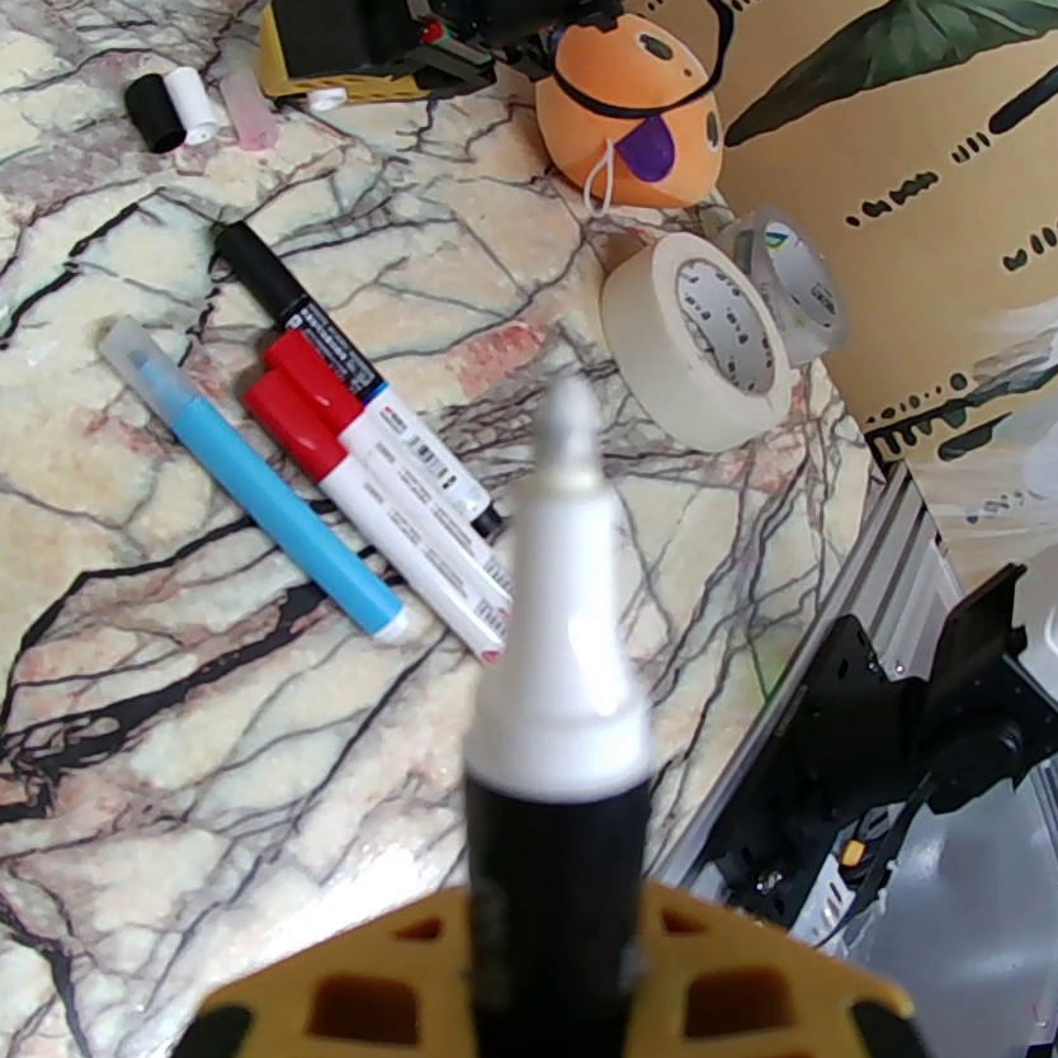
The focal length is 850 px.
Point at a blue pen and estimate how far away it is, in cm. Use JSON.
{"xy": [264, 509], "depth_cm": 24.8}
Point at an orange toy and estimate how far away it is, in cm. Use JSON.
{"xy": [587, 141], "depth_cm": 39.2}
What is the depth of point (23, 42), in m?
0.239
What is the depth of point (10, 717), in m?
0.183
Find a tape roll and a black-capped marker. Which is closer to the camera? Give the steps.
Tape roll: pixel (697, 341), depth ~ 41.5 cm
Black-capped marker: pixel (264, 265), depth ~ 27.5 cm
Comparison: 27.5 < 41.5
Closer to the camera: black-capped marker
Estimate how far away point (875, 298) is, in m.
0.603
